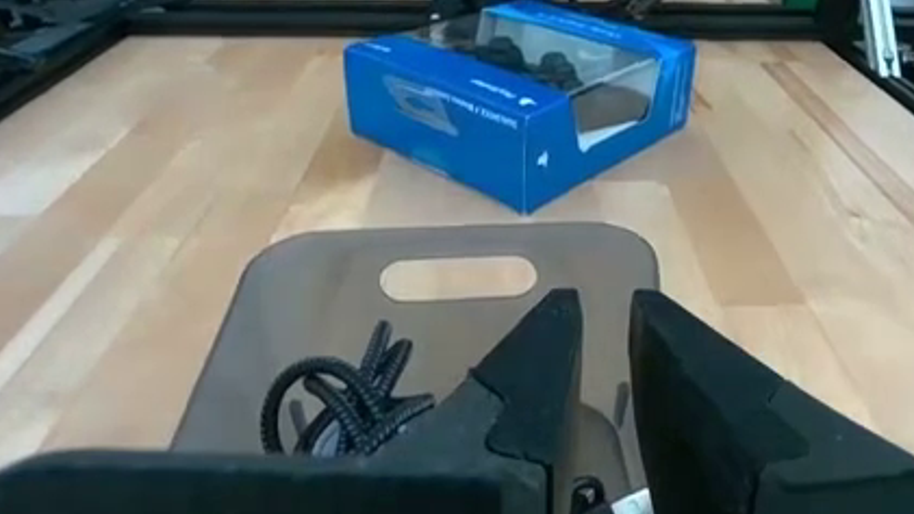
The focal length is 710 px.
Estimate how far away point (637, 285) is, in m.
0.259
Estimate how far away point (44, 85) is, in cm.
57.7
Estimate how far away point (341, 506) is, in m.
0.035
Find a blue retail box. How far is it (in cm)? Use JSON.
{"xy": [526, 92], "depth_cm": 42.8}
